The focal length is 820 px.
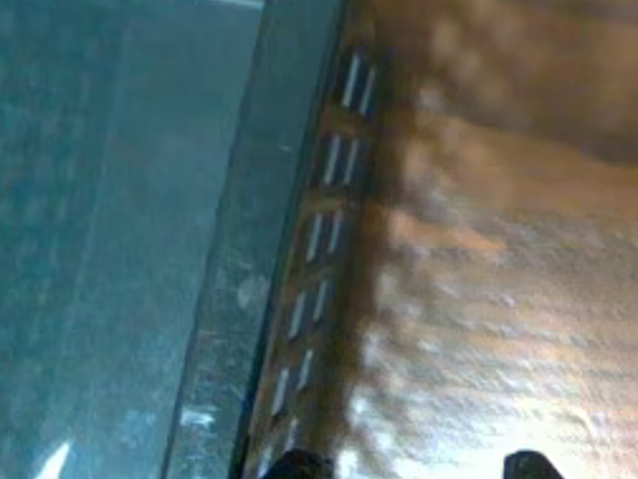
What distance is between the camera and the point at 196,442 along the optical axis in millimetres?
92

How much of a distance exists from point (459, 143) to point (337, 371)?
52 millimetres

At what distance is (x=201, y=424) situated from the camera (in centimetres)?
9.2

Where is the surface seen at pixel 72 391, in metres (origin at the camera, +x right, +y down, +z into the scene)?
(-0.052, 0.032, 0.184)

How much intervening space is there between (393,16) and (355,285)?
5.4cm

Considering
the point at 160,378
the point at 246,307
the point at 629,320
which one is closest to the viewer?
the point at 246,307

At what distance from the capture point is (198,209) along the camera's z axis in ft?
0.564

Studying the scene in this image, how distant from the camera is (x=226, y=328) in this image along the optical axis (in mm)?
92

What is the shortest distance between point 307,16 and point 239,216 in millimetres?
23

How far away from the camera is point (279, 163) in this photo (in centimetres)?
9.0

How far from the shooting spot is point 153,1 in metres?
0.173

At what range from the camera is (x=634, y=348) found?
149mm

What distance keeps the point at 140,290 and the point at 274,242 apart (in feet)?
0.308

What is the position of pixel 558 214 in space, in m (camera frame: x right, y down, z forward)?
(0.046, -0.005, 0.152)

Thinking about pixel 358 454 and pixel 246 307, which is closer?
pixel 246 307

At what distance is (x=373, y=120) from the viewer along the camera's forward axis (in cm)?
15.5

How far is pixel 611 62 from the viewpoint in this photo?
5.80 inches

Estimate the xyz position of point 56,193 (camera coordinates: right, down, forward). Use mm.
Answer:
(-55, -10, 183)

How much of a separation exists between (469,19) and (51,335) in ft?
0.364

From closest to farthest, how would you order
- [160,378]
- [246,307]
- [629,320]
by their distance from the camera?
[246,307]
[629,320]
[160,378]

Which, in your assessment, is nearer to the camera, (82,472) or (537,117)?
(537,117)

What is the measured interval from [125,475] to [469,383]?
76 mm

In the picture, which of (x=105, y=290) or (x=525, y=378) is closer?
(x=525, y=378)
